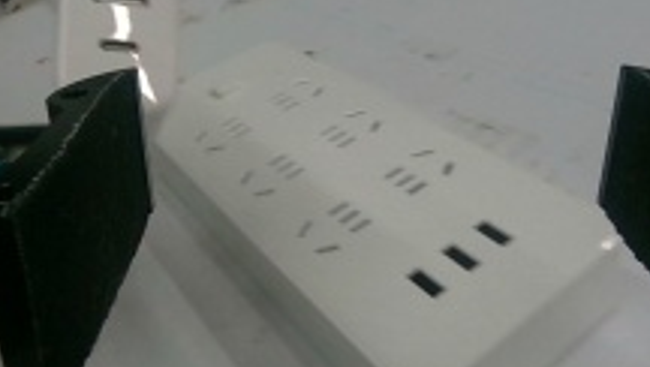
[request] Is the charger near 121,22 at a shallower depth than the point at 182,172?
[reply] Yes
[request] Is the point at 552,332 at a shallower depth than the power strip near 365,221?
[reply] Yes
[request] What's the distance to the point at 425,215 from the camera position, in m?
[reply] Somewhere near 0.216 m.
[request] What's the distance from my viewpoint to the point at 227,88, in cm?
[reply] Around 30.9 cm.
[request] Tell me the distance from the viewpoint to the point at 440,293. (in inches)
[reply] It's roughly 7.5 in from the lens.
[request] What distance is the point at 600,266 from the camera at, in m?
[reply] 0.190 m.
